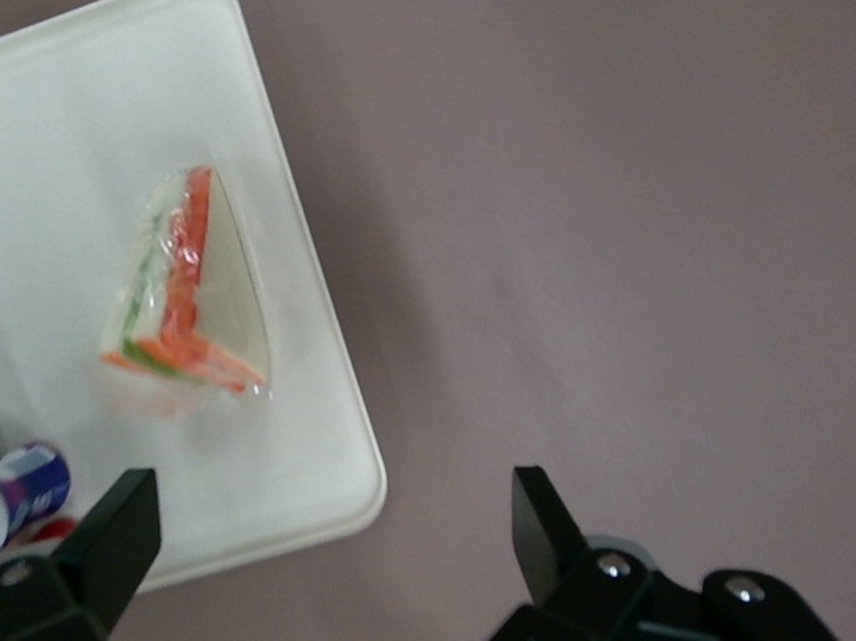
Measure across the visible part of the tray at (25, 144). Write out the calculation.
True span ≈ 38.9 cm
Opposite edges: (38, 24), (210, 571)
Span in pixels = √((210 − 38)² + (571 − 24)²) = 573 px
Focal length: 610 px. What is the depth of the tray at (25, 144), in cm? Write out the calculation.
Distance = focal length × true span ÷ span in pixels = 610 × 38.9 ÷ 573 = 41.4 cm
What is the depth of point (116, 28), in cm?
40.4
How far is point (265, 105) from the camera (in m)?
0.398
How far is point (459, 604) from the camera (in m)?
0.390
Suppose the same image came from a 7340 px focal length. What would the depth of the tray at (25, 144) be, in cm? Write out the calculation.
Distance = focal length × true span ÷ span in pixels = 7340 × 38.9 ÷ 573 = 498.3 cm
